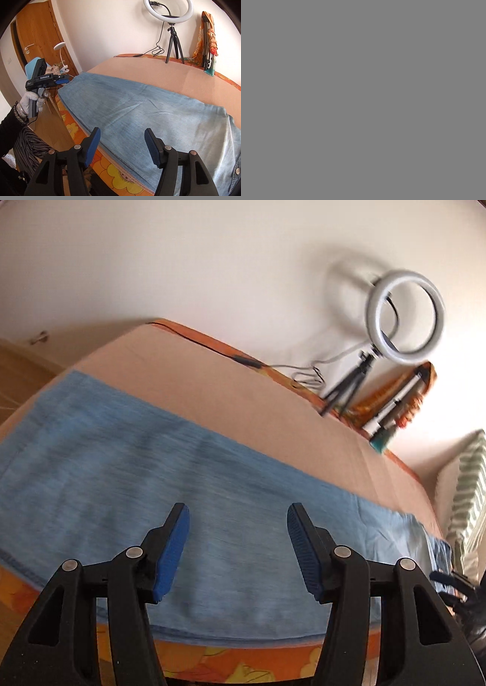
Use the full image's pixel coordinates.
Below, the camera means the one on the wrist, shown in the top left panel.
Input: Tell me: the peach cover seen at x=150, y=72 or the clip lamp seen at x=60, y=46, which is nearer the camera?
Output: the peach cover
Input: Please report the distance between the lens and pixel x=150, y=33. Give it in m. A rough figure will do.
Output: 0.46 m
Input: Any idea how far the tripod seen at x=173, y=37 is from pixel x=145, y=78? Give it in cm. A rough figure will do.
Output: 28 cm
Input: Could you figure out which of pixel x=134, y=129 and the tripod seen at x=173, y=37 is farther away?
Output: the tripod seen at x=173, y=37
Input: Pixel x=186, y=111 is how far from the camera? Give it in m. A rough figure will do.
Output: 0.19 m
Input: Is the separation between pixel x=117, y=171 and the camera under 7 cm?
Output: no
